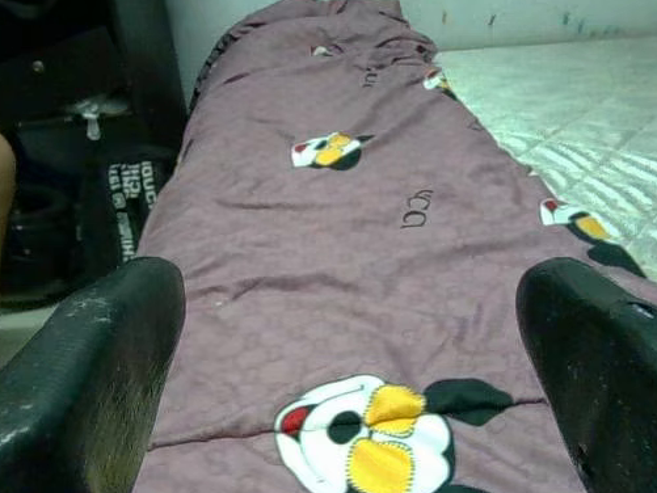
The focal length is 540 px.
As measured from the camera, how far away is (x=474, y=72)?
1113 mm

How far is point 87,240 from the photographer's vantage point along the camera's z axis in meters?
1.041

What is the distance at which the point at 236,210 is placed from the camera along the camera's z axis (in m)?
0.587

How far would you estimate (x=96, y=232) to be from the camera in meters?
1.036

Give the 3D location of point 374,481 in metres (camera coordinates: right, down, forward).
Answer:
(0.024, 0.126, 0.282)

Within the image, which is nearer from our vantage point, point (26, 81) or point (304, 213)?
point (304, 213)

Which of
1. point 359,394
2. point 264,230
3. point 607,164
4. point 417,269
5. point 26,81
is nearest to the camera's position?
point 359,394

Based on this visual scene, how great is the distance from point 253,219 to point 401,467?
0.335m

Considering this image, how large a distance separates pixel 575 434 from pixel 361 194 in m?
0.514

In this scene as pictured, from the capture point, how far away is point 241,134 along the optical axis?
79.4 centimetres

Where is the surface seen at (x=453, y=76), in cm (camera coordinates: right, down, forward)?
(25.5, -35.0, 110.1)

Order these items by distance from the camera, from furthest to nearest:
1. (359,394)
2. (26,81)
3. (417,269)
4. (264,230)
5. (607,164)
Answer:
(26,81), (607,164), (264,230), (417,269), (359,394)

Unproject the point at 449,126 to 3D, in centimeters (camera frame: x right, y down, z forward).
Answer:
(17.0, -17.0, 75.7)

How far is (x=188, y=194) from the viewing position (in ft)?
2.115

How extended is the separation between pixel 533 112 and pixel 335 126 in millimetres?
332

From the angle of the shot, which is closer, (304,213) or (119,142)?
(304,213)

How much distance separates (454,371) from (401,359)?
0.113 feet

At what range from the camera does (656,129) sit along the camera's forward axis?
2.508 ft

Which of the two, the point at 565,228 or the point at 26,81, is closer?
the point at 565,228

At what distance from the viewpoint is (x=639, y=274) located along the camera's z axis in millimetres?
445

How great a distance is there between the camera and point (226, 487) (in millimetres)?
281

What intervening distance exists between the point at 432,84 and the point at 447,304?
25.04 inches

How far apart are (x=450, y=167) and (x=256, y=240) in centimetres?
25.9
